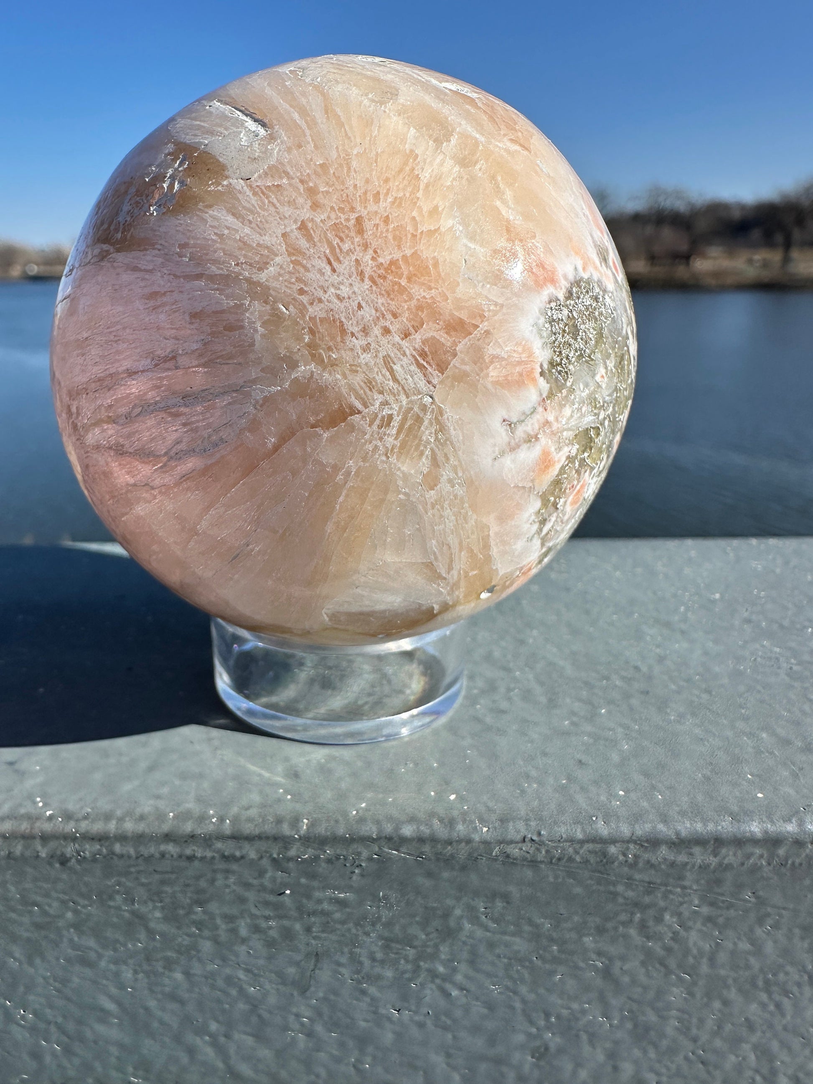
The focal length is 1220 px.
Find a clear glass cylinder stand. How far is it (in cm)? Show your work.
Position in the image: (337, 683)
Endpoints: (216, 681), (461, 685)
Size in pixels = √((461 - 216)² + (685 - 681)²) = 245 px
Real size ≈ 3.4 cm
Distance = focal length × real size / size in pixels = 1220 × 3.4 / 245 = 16.9 cm
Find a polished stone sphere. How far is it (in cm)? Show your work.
Position in the image: (343, 351)
Endpoints: (212, 611), (473, 87)
Size in pixels = √((473 - 212)² + (611 - 87)²) = 585 px
Real size ≈ 6.7 cm
Distance = focal length × real size / size in pixels = 1220 × 6.7 / 585 = 14.0 cm
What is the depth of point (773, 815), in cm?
14.8
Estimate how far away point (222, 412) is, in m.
0.14
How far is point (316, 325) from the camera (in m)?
0.13
